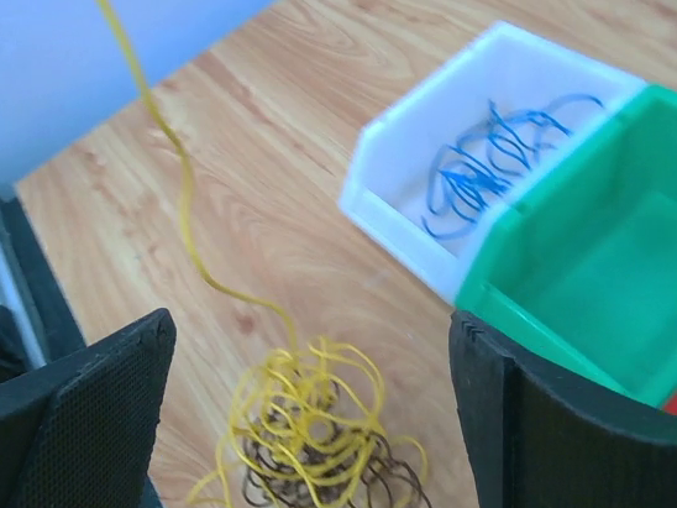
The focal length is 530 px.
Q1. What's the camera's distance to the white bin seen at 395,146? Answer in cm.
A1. approx. 39.1 cm

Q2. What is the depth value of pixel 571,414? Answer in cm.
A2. approx. 7.7 cm

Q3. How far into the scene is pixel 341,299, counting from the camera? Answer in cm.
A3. approx. 39.9 cm

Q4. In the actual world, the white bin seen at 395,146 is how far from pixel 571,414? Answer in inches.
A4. approx. 13.0 in

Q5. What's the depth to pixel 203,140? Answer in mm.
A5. approx. 537 mm

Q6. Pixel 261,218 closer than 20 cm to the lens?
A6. no

